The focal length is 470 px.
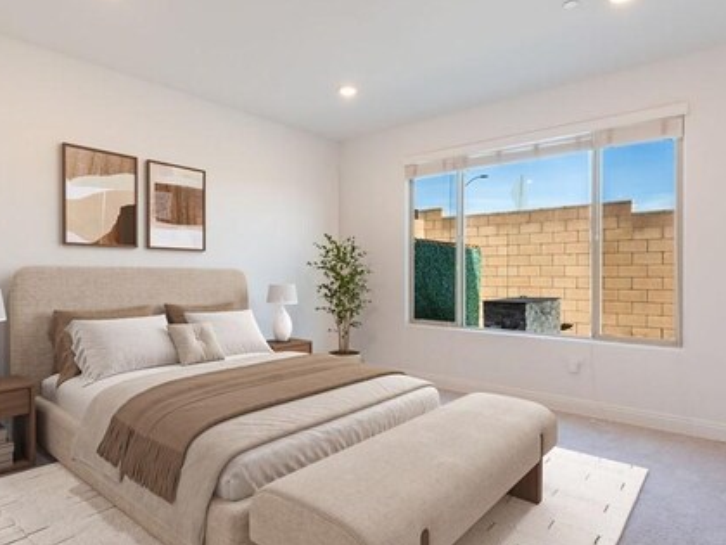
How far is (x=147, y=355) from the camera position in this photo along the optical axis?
3004mm

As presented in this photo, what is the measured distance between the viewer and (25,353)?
9.85ft

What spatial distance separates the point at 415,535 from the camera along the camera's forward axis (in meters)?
1.42

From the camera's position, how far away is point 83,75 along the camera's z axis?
3434 mm

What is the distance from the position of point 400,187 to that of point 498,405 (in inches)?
125

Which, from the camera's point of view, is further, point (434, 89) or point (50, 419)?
point (434, 89)

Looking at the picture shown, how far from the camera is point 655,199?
148 inches

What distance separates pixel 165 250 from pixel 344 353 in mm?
2045

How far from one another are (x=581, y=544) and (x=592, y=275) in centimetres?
254

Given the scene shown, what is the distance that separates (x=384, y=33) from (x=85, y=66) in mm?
2254

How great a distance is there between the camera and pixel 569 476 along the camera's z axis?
2.69 m

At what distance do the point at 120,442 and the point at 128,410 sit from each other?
15cm

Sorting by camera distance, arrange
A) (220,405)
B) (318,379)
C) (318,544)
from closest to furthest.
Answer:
(318,544) < (220,405) < (318,379)

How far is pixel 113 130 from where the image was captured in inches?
142

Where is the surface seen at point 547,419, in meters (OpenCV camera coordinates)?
(0.93, 0.75, 2.40)

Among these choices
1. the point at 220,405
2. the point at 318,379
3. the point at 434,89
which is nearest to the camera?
the point at 220,405

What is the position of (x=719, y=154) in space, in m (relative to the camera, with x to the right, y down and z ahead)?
(2.49, -0.82, 3.41)

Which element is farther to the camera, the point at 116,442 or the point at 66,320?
the point at 66,320

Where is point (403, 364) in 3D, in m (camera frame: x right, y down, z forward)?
(0.43, 1.02, 5.13)

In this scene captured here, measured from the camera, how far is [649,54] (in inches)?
139

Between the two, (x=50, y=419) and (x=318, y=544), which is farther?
(x=50, y=419)

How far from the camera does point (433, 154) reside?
484 centimetres

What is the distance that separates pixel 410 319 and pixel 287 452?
3.36 meters
